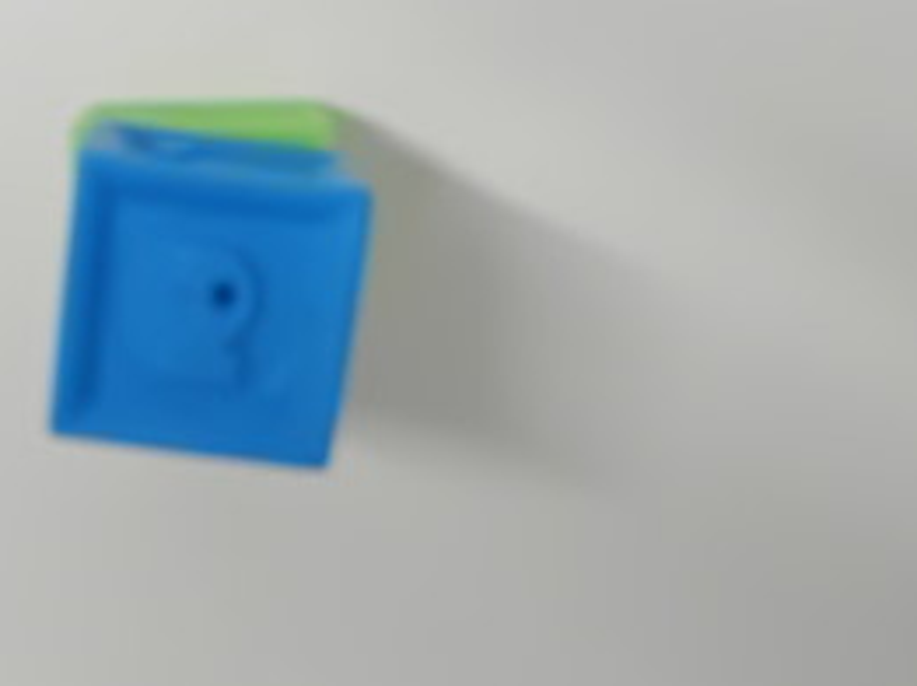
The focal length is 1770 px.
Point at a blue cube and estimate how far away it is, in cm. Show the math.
Location: (218, 264)
Edges: (69, 275), (356, 314)
Apparent size = √((356 − 69)² + (314 − 275)²) = 290 px
Real size ≈ 5.3 cm
Distance = focal length × real size / apparent size = 1770 × 5.3 / 290 = 32.3 cm
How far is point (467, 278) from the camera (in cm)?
42.0
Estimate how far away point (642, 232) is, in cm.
41.7
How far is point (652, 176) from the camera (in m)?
0.41
